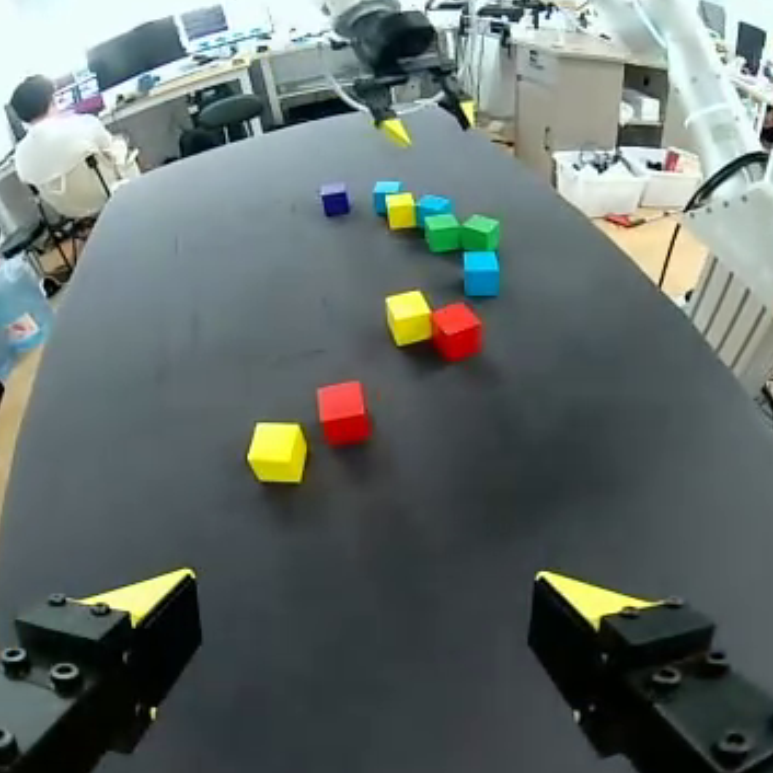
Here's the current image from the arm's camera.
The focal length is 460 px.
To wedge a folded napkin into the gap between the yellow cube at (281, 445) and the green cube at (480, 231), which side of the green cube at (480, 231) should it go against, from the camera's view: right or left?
left

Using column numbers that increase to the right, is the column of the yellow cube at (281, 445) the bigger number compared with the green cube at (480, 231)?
no

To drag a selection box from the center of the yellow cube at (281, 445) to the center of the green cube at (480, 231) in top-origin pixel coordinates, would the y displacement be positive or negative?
negative

